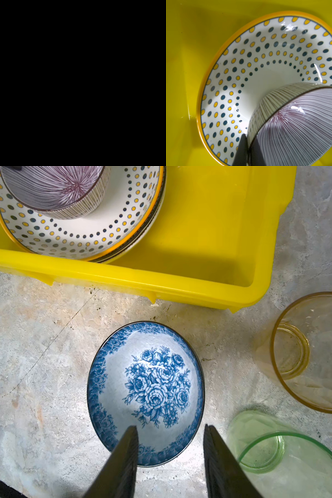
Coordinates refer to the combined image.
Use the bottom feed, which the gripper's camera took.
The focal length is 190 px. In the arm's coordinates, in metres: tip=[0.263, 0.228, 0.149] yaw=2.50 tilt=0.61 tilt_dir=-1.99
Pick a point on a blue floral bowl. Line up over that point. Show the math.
Blue floral bowl: pixel (146, 384)
Spot straight below the gripper: (182, 394)
Offset right in the image ≈ -0.042 m
Offset up in the image ≈ 0.006 m
Image right, in the arm's axes = (cos(yaw), sin(yaw)) = (cos(2.50), sin(2.50)) = (-0.801, 0.598)
Image up, in the arm's axes = (-sin(yaw), cos(yaw)) = (-0.598, -0.801)
Move = offset right × image right + offset up × image up = -0.042 × (-0.801, 0.598) + 0.006 × (-0.598, -0.801) = (0.030, -0.030) m
Goal = tip + move = (0.263, 0.228) + (0.030, -0.030) = (0.293, 0.198) m
Distance to move = √(0.030² + (-0.030)²) = 0.042 m
Lined up to begin with (within 0.02 m)? 0.042 ≥ 0.02, so no
